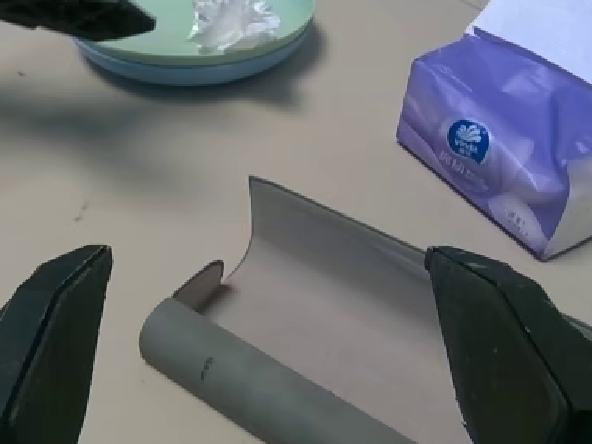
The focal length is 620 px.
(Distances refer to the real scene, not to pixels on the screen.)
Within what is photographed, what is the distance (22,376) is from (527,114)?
0.983 feet

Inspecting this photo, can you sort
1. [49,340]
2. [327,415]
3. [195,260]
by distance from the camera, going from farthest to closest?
1. [195,260]
2. [327,415]
3. [49,340]

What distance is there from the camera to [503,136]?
32.4 centimetres

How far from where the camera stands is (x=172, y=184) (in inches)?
13.65

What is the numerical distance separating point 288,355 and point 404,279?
0.192 feet

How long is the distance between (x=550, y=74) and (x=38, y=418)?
1.054 ft

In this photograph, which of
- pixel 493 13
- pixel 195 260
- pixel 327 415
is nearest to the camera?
pixel 327 415

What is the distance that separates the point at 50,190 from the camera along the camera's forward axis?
333 millimetres

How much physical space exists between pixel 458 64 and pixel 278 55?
0.415 ft

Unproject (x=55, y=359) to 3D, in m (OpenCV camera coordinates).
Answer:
(-0.036, 0.021, 0.090)

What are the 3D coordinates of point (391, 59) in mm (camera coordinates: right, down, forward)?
(71, -123, 479)

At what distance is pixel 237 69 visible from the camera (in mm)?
409

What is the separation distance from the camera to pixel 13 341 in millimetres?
85

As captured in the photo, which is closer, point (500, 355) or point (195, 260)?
point (500, 355)

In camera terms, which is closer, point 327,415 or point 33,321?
point 33,321

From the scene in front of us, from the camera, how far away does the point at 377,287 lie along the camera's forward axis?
10.95 inches

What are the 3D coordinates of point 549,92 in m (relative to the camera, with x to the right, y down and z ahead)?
(0.127, -0.066, 0.331)

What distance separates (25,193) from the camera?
328mm

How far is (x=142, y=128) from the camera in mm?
385

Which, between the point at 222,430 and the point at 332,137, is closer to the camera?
the point at 222,430

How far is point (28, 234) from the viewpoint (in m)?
0.31

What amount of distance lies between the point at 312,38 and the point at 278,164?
17.1cm

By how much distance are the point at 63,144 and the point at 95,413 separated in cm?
18.9
